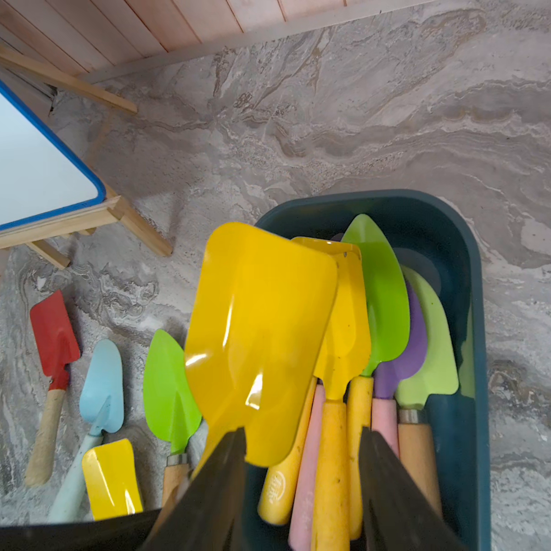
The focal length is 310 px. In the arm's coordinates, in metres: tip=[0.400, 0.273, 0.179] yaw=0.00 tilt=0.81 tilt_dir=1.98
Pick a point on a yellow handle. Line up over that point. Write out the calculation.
Yellow handle: pixel (363, 383)
Where the gripper would land: (382, 398)
Error right in the picture ≈ -0.012 m
Error up in the picture ≈ 0.010 m
Picture right, in the arm's axes = (cos(yaw), sin(yaw)) = (cos(0.00), sin(0.00)) = (1.000, 0.000)
Picture up, in the arm's axes = (-sin(yaw), cos(yaw)) = (0.000, 1.000)
Move = error right × picture right + error up × picture up = -0.012 × (1.000, 0.000) + 0.010 × (0.000, 1.000) = (-0.012, 0.010) m
Target = tip + move = (0.400, 0.273) + (-0.012, 0.010) = (0.388, 0.283) m
Distance to move = √((-0.012)² + 0.010²) = 0.016 m
Lined up before the move (within 0.02 m)? 0.016 < 0.02, so yes
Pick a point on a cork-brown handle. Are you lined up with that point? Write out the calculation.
Cork-brown handle: pixel (39, 471)
Where the gripper would land: (382, 398)
Error right in the picture ≈ -0.345 m
Error up in the picture ≈ -0.080 m
Picture right, in the arm's axes = (cos(yaw), sin(yaw)) = (cos(0.00), sin(0.00)) = (1.000, 0.000)
Picture up, in the arm's axes = (-sin(yaw), cos(yaw)) = (0.000, 1.000)
Move = error right × picture right + error up × picture up = -0.345 × (1.000, 0.000) + (-0.080) × (0.000, 1.000) = (-0.345, -0.080) m
Target = tip + move = (0.400, 0.273) + (-0.345, -0.080) = (0.055, 0.193) m
Distance to move = √((-0.345)² + (-0.080)²) = 0.354 m
Lined up (within 0.02 m)? 0.354 ≥ 0.02, so no
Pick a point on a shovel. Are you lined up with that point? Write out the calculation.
Shovel: pixel (51, 326)
Where the gripper would land: (382, 398)
Error right in the picture ≈ -0.407 m
Error up in the picture ≈ 0.062 m
Picture right, in the arm's axes = (cos(yaw), sin(yaw)) = (cos(0.00), sin(0.00)) = (1.000, 0.000)
Picture up, in the arm's axes = (-sin(yaw), cos(yaw)) = (0.000, 1.000)
Move = error right × picture right + error up × picture up = -0.407 × (1.000, 0.000) + 0.062 × (0.000, 1.000) = (-0.407, 0.062) m
Target = tip + move = (0.400, 0.273) + (-0.407, 0.062) = (-0.007, 0.335) m
Distance to move = √((-0.407)² + 0.062²) = 0.412 m
Lined up (within 0.02 m)? 0.412 ≥ 0.02, so no
